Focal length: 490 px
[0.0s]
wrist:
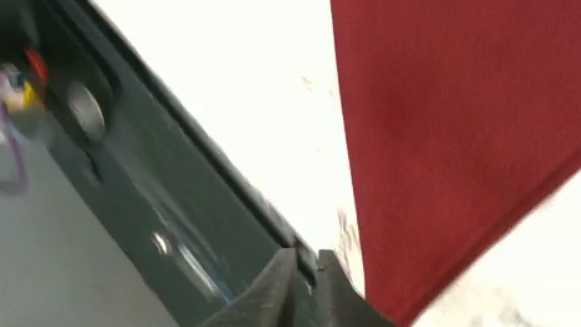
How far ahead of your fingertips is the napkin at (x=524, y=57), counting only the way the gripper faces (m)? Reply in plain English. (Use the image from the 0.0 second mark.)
It's 0.065 m.
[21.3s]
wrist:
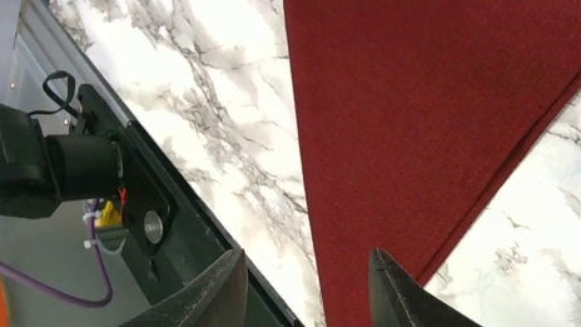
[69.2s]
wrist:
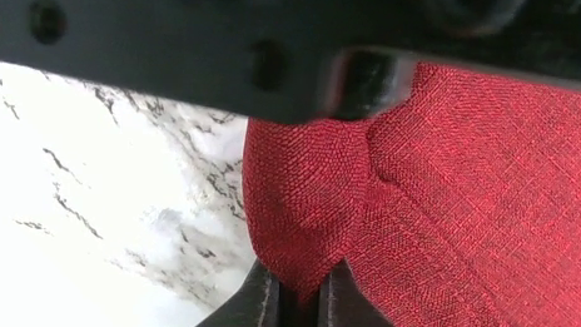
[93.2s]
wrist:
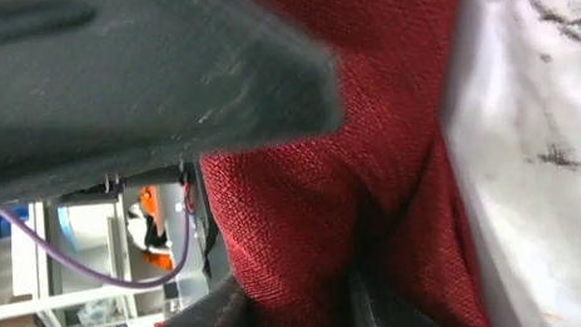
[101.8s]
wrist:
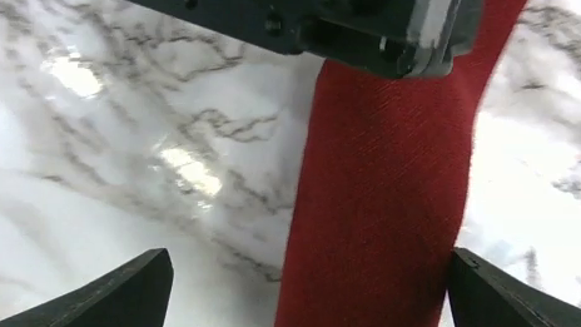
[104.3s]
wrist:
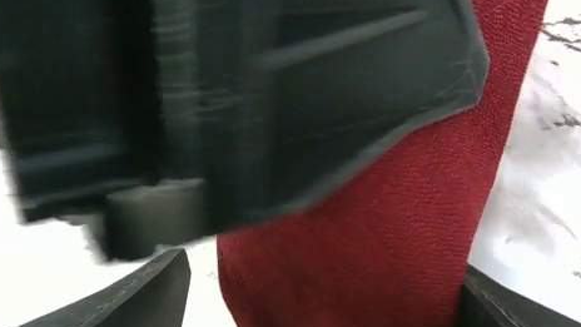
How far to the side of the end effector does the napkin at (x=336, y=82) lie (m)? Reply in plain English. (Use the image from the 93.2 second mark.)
0.007 m right.
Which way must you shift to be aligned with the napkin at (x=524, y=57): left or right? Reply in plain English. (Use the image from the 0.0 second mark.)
Looks like right.
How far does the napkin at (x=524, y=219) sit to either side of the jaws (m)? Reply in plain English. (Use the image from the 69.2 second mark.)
It comes to 0.071 m right.
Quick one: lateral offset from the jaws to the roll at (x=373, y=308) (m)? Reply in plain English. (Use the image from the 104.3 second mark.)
0.017 m right.
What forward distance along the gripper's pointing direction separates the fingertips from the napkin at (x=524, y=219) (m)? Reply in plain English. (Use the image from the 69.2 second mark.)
The napkin at (x=524, y=219) is 0.017 m ahead.
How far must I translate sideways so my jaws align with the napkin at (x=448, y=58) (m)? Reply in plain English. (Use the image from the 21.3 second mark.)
It comes to 0.071 m right.
